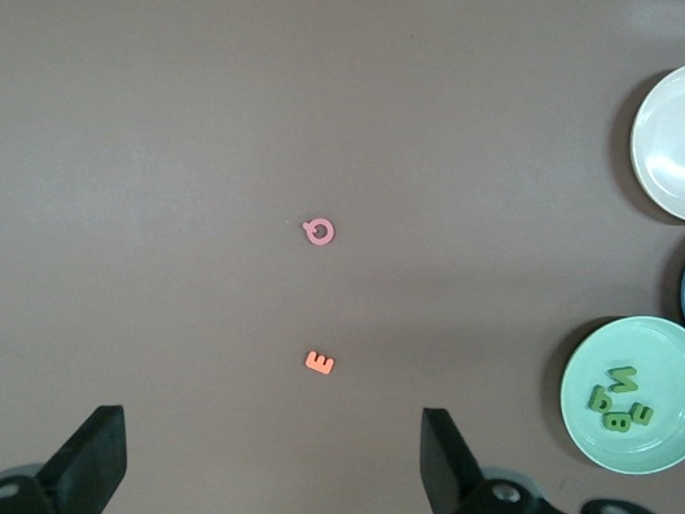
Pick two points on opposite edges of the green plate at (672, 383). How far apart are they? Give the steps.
Physical size ≈ 19.6 cm
Opposite edges: (637, 317), (637, 473)
Apparent size = 473 − 317 = 156 px
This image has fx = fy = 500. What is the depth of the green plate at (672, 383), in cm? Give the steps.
Depth = focal length × physical size / apparent size = 500 × 19.6 / 156 = 62.8 cm
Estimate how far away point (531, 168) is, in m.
0.633
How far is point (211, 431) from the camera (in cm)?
63.4
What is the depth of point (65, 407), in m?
0.628
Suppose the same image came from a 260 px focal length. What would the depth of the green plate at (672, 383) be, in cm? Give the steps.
Depth = focal length × physical size / apparent size = 260 × 19.6 / 156 = 32.7 cm
